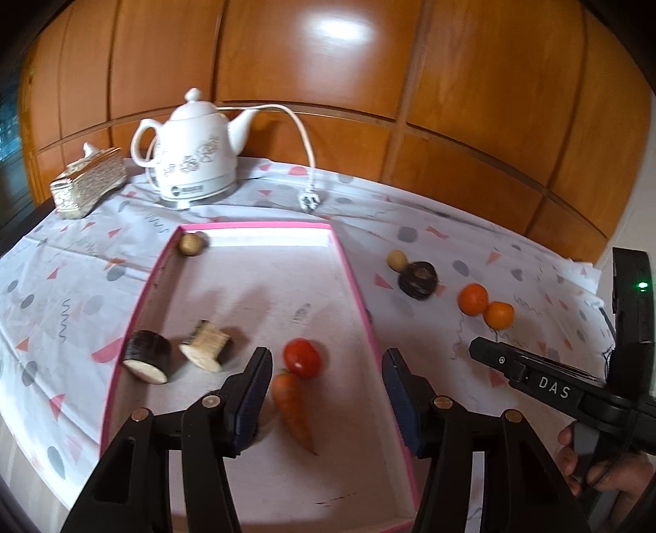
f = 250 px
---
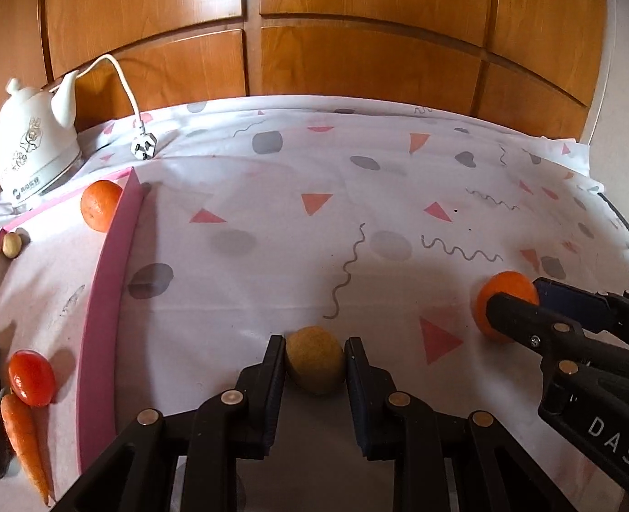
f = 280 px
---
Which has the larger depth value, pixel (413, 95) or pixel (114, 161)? pixel (413, 95)
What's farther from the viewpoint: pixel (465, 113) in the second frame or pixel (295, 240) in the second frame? pixel (465, 113) in the second frame
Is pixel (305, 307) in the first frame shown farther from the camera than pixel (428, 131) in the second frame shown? nope
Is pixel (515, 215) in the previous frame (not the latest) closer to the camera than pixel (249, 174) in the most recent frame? nope
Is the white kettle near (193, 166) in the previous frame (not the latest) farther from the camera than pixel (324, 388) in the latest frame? yep
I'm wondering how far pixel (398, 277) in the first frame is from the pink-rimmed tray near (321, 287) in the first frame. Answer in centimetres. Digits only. 9.2
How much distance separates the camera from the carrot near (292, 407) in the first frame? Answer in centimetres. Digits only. 14.7
